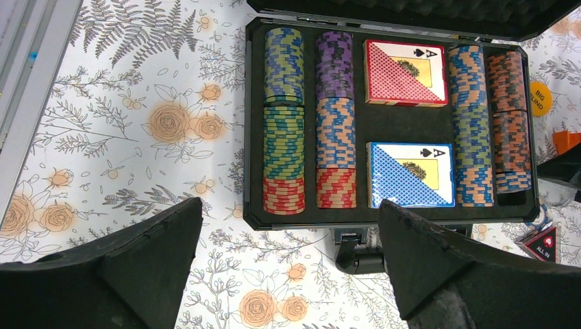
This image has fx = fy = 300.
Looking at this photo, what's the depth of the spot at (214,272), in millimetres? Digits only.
310
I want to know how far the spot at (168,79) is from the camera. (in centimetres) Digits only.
31.9
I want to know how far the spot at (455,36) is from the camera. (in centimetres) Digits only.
33.2
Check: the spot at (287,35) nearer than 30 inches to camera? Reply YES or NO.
YES
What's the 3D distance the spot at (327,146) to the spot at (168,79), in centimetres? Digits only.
18.9
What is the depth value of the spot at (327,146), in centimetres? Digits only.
27.7
